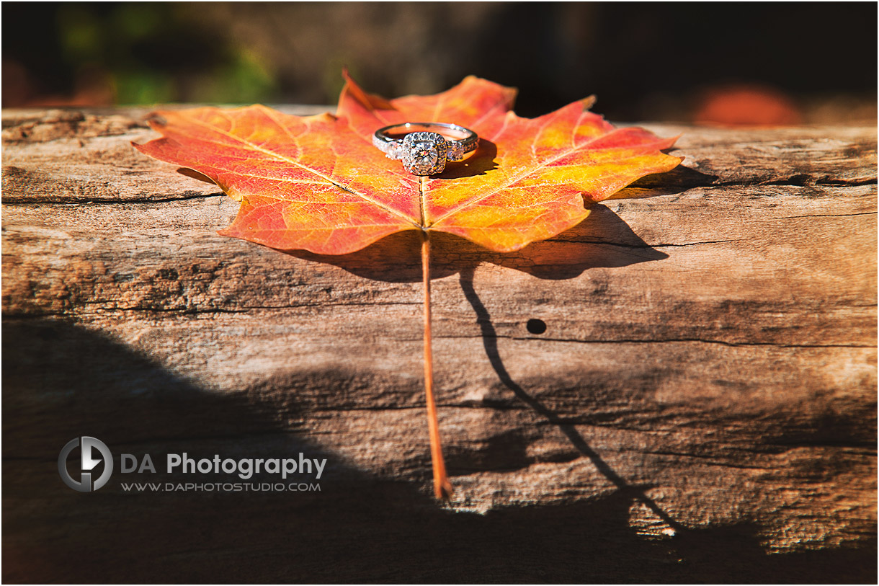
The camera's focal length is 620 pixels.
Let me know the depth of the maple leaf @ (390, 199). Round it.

About 12 cm from the camera.

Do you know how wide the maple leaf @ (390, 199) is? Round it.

Close to 11 cm.

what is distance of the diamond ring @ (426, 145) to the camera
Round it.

Roughly 12 cm.

